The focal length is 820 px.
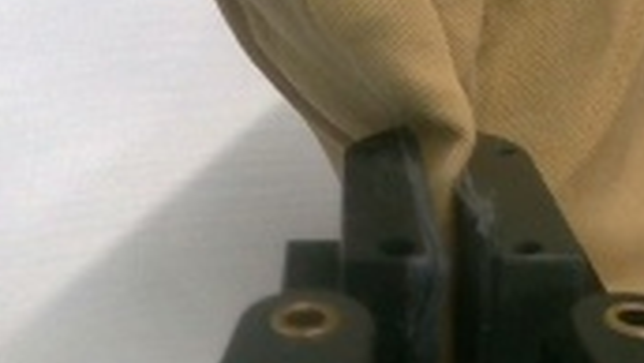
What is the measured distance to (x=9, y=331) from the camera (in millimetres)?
173

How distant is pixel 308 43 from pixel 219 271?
0.095m

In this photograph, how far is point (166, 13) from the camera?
0.227 meters

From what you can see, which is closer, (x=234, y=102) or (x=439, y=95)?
(x=439, y=95)

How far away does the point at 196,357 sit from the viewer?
0.176 metres

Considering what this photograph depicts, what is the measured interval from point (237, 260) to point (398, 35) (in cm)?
10.4

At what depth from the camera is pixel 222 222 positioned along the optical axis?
0.195m

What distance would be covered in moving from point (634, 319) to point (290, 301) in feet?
0.108

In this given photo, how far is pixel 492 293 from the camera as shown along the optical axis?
0.079m

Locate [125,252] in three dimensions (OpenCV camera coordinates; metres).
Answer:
(-0.044, 0.017, 0.187)

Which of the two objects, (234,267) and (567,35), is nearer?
(567,35)

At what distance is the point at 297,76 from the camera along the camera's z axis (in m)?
0.112

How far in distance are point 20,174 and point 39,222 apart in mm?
14

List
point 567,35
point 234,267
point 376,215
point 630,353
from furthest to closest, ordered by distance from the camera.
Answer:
1. point 234,267
2. point 567,35
3. point 376,215
4. point 630,353

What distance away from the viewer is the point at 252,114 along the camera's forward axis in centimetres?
21.3

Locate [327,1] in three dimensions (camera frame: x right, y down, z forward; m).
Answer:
(0.001, -0.021, 0.098)

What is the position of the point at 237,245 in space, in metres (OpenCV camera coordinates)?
(-0.020, 0.015, 0.193)

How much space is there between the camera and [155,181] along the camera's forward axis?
19.8 centimetres

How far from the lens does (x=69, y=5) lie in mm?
222

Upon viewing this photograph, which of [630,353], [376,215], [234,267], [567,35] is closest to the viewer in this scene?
[630,353]

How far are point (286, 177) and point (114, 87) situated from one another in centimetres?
4.9

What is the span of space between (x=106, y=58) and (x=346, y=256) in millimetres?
149

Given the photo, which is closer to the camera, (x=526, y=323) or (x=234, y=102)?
(x=526, y=323)
